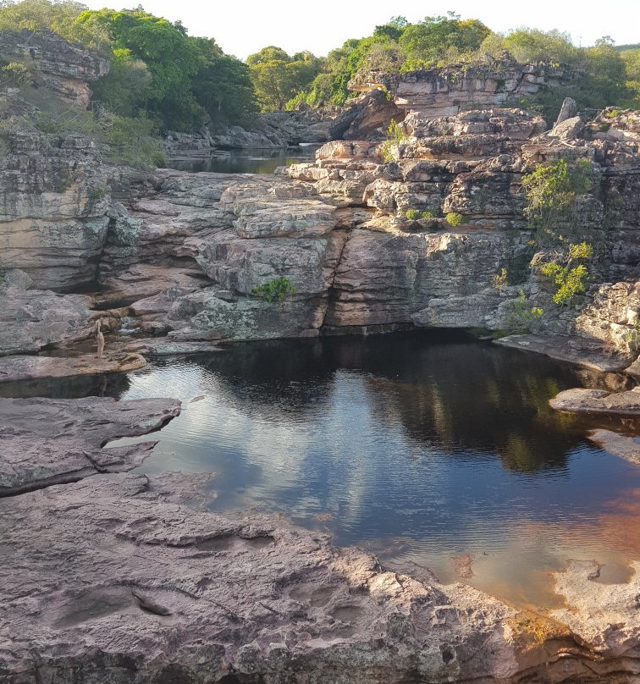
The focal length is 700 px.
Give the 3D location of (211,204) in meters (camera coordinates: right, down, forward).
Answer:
(-5.63, -7.12, 36.47)

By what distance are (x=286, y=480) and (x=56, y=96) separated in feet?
116

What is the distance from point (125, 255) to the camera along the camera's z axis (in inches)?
1332

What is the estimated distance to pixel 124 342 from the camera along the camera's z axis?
28.4 m

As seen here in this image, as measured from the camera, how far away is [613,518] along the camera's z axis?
17094 mm

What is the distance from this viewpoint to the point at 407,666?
11.9m

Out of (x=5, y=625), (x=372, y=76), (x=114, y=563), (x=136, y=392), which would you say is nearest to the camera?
(x=5, y=625)

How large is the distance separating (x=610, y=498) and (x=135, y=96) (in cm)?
5034

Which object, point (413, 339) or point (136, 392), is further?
point (413, 339)

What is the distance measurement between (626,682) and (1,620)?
10.7m

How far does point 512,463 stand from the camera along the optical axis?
790 inches

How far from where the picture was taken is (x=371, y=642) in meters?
11.9

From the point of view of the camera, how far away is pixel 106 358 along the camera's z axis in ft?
88.2

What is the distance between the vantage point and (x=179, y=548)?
14.7m

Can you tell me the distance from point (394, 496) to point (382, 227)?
18183mm

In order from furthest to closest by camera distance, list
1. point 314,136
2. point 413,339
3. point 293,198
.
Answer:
1. point 314,136
2. point 293,198
3. point 413,339

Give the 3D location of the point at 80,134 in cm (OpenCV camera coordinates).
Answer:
(-1223, -1059, 3591)

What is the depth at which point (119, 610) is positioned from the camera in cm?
1261

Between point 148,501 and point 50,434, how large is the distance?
4864 millimetres

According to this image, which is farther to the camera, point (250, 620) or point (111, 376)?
point (111, 376)

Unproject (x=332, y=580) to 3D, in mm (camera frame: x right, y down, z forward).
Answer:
(238, 4612, 13633)

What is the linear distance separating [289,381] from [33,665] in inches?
618

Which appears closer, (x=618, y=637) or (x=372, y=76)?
(x=618, y=637)
